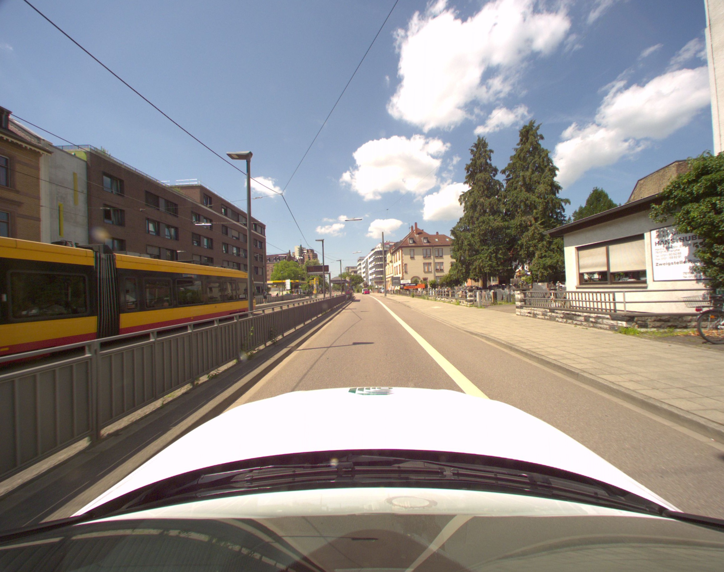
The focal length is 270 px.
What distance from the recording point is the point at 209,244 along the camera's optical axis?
41.3 m

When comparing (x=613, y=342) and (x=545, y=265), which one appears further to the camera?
(x=545, y=265)

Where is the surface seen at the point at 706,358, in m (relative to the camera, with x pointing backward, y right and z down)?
(-4.58, 5.73, 1.24)

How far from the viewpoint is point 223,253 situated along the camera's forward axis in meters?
44.3

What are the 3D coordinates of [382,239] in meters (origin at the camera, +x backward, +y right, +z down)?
(-51.73, 2.98, -8.54)

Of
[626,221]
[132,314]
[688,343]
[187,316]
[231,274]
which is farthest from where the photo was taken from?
[231,274]

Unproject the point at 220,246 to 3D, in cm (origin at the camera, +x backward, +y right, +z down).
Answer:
(-4374, -2369, -608)

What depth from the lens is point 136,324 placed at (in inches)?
401

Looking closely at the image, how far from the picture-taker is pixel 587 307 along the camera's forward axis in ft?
27.2

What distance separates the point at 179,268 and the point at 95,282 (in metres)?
4.02

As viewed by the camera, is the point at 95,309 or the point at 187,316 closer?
the point at 95,309

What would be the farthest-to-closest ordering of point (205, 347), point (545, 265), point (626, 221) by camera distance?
point (545, 265) → point (626, 221) → point (205, 347)

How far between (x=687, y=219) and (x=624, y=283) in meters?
2.88

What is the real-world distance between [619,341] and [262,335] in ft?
27.0

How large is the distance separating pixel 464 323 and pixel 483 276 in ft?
52.1

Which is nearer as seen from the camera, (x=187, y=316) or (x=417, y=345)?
(x=417, y=345)

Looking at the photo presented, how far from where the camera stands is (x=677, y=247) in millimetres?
7244

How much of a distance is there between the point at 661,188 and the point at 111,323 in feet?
55.3

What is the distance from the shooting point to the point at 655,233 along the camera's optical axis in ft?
25.5

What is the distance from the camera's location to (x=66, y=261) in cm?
794

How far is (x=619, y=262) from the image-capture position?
904cm

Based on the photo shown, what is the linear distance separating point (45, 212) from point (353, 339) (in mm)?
27207

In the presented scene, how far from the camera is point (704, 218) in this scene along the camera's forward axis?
6064 mm
